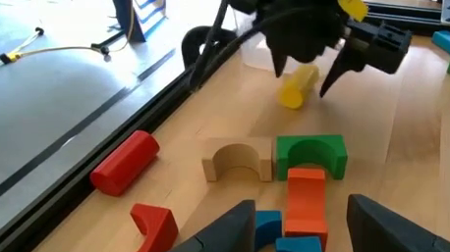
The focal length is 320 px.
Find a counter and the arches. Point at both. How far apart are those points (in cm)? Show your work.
Counter: pixel (416, 153), depth: about 31.2 cm
Arches: pixel (309, 157), depth: about 29.7 cm
Gap in the image plane: about 10.7 cm
Depth gap = 31.2 - 29.7 = 1.5 cm
Distance = sqrt(gap in the image plane^2 + depth gap^2) = sqrt(10.7^2 + 1.5^2) = 10.8 cm
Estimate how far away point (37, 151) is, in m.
1.68
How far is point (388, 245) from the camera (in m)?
0.07
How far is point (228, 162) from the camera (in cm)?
30.0
